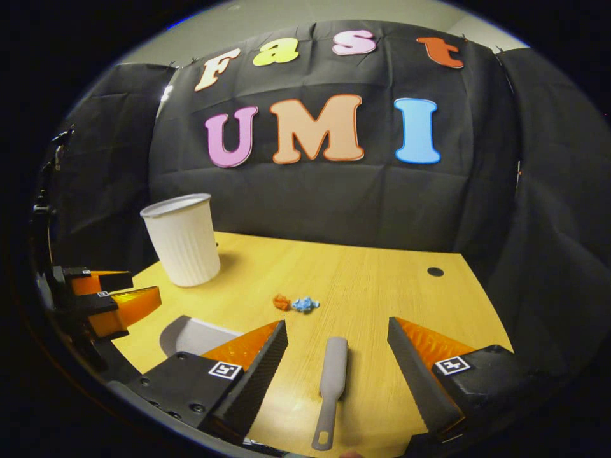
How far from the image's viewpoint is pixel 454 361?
56 millimetres

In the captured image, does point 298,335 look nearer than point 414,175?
Yes

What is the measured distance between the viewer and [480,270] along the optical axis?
605 millimetres

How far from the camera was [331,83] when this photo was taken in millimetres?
551

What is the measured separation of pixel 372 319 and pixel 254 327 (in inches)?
9.87

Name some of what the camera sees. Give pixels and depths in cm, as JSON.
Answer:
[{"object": "small broom", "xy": [331, 388], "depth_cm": 19.1}]

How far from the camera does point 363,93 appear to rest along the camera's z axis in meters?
0.535

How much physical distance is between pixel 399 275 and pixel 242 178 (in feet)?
2.308

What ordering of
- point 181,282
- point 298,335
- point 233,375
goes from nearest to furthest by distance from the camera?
point 233,375, point 298,335, point 181,282

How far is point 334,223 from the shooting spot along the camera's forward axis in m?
0.742

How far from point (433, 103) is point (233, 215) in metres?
0.939

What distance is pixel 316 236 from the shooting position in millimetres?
786

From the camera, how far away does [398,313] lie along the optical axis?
1.251 ft

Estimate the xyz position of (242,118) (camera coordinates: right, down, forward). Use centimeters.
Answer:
(-27.5, -50.2, 69.0)

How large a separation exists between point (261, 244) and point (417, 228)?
602 millimetres

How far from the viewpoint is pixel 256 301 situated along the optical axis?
0.467 metres

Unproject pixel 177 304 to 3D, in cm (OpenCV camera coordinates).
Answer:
(-35.6, 22.1, 43.7)

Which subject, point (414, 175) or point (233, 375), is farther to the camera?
point (414, 175)
